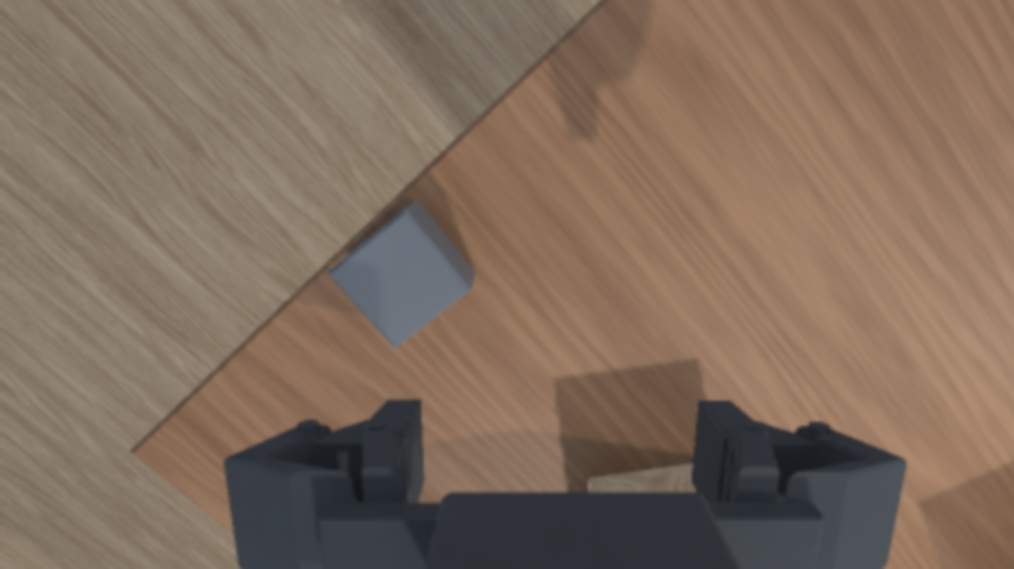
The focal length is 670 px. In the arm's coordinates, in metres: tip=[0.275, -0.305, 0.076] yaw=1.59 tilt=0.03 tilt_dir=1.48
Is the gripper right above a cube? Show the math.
Cube: pixel (403, 275)
Where the gripper would land: (540, 339)
Gap right in the picture ≈ -0.047 m
Gap up in the picture ≈ 0.033 m
Picture right, in the arm's axes = (cos(yaw), sin(yaw)) = (cos(1.59), sin(1.59)) = (-0.019, 1.000)
Picture up, in the arm's axes = (-sin(yaw), cos(yaw)) = (-1.000, -0.019)
Move = gap right × picture right + gap up × picture up = -0.047 × (-0.019, 1.000) + 0.033 × (-1.000, -0.019) = (-0.032, -0.048) m
New position = tip + move = (0.275, -0.305) + (-0.032, -0.048) = (0.243, -0.353) m
Length of the move = √((-0.032)² + (-0.048)²) = 0.058 m
Lined up (within 0.02 m)? 0.058 ≥ 0.02, so no
